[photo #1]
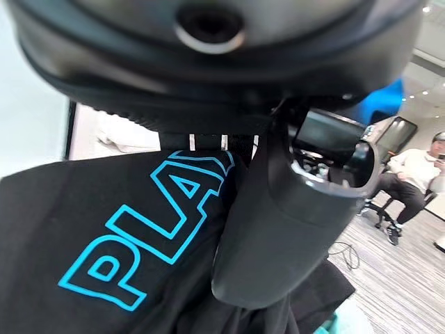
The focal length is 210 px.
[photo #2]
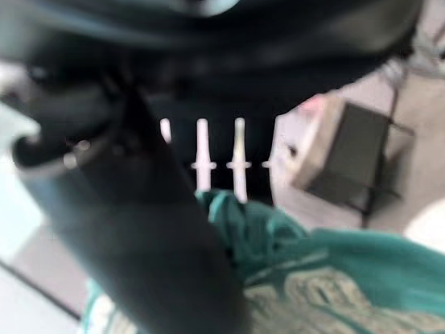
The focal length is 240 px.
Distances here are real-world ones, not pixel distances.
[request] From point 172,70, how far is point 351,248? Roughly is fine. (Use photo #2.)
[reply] about 8 centimeters
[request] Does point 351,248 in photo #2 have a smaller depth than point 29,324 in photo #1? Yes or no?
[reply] no
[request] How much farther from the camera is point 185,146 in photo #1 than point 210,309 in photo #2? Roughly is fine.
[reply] 4 centimeters
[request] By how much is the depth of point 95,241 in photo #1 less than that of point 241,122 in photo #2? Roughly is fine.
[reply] 3 centimeters
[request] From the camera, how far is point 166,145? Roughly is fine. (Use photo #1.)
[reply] about 10 centimeters
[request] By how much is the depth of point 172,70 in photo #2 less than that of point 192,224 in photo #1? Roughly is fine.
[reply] 4 centimeters
